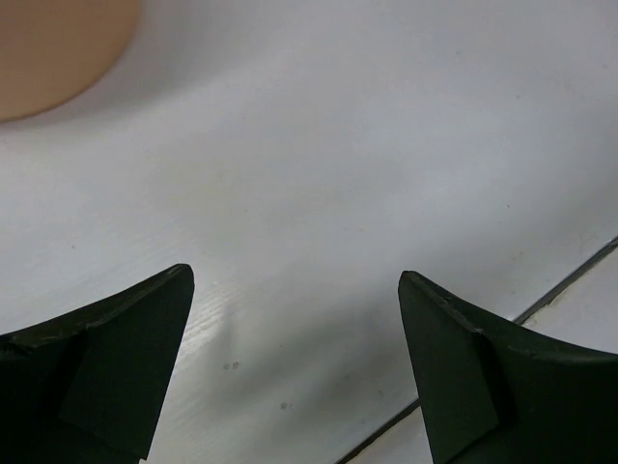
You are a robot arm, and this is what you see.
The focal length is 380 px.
Out of the surface at (85, 248) and the surface at (372, 119), the one further from the camera is the surface at (372, 119).
The surface at (95, 332) sits 3.3 inches from the camera.
The range from the camera to the surface at (147, 14) is 11.5 inches.
